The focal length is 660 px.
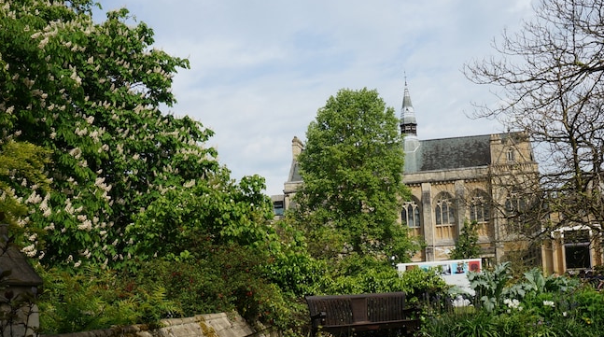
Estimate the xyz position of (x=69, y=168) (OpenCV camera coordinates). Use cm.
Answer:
(-451, 1, 1340)

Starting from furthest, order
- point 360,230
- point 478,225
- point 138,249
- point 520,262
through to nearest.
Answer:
point 478,225, point 360,230, point 520,262, point 138,249

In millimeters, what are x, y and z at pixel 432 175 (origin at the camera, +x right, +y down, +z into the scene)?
(10838, 612, 54191)

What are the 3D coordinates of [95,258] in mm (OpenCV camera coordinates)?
(-3979, 1749, 13188)

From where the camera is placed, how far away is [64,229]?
12445mm

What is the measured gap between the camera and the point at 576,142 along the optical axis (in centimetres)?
715

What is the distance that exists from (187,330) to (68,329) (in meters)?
1.62

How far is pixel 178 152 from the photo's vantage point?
1533 cm

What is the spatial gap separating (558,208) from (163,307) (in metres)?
4.19

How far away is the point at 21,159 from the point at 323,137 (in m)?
29.4

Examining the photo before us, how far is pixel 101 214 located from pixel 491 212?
8.78 meters

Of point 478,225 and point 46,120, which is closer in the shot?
point 46,120

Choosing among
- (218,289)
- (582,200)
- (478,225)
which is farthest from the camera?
(478,225)

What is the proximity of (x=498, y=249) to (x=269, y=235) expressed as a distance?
40138 millimetres

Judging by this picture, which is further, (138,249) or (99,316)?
(138,249)

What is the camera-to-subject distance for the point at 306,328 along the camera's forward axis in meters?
12.1

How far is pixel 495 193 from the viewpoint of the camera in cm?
974

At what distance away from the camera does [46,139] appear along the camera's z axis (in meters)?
13.3

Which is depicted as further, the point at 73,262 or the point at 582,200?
the point at 73,262

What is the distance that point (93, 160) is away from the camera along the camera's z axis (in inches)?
564

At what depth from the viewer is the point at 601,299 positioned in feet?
36.9

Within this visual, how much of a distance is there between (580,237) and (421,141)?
5147 cm

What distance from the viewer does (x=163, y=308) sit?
653 cm
